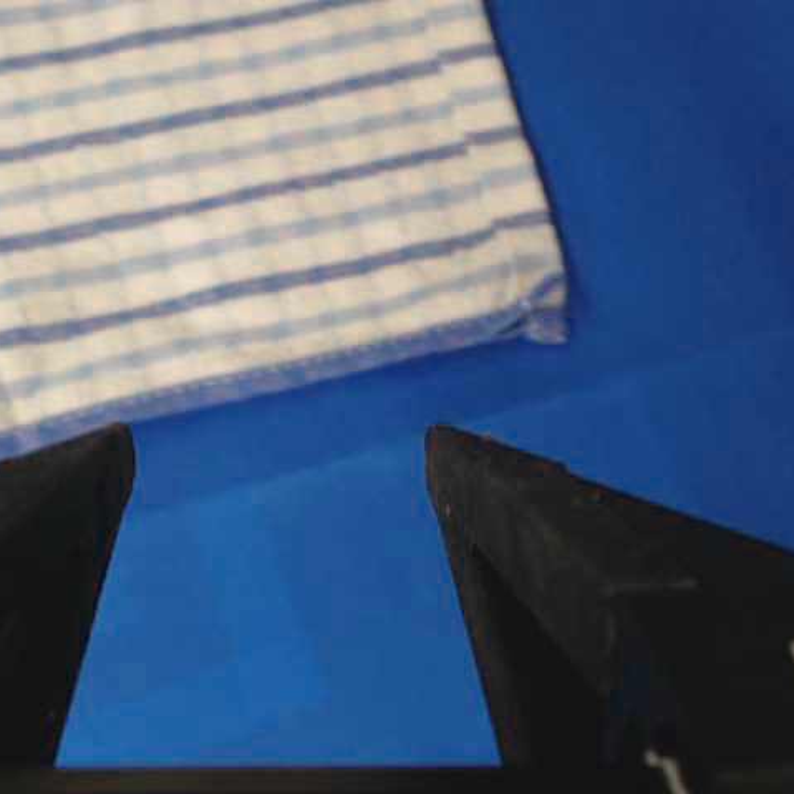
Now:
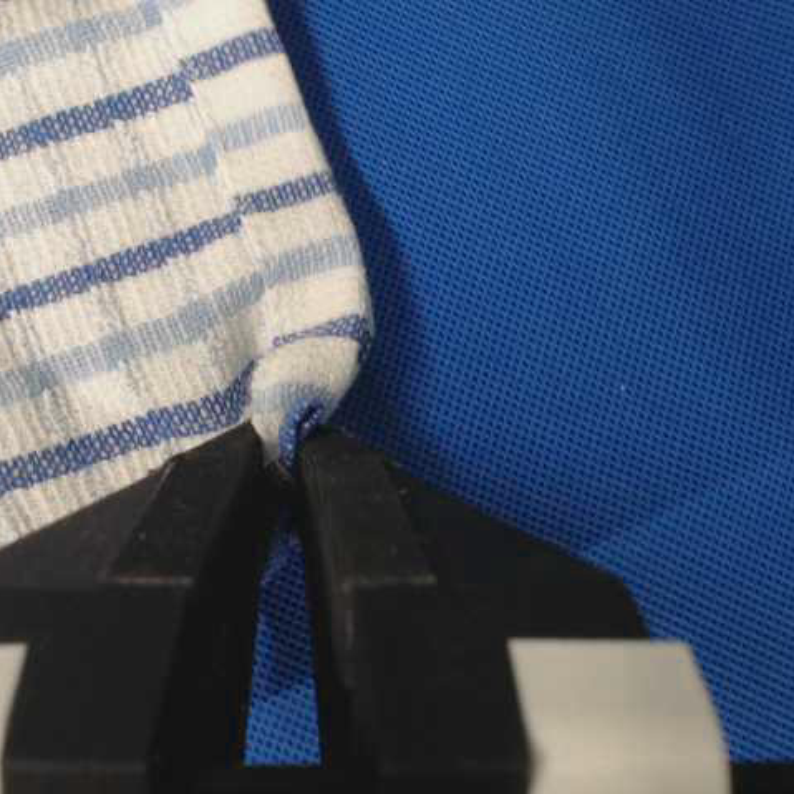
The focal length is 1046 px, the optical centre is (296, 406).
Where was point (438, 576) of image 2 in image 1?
on the gripper
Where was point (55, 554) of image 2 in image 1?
on the gripper
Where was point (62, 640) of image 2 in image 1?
on the gripper
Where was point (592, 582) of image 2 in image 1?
on the gripper
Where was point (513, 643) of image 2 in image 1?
on the gripper
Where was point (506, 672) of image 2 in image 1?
on the gripper
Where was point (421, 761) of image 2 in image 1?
on the gripper
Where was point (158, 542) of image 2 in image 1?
on the gripper
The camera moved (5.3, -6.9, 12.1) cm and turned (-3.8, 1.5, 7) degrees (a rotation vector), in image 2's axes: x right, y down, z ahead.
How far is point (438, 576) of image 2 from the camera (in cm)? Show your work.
Match in image 1: it moves with the camera, so can't triangulate
Estimated depth ≈ 8.7 cm
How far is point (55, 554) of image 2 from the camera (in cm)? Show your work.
Match in image 1: it moves with the camera, so can't triangulate
Estimated depth ≈ 9.2 cm
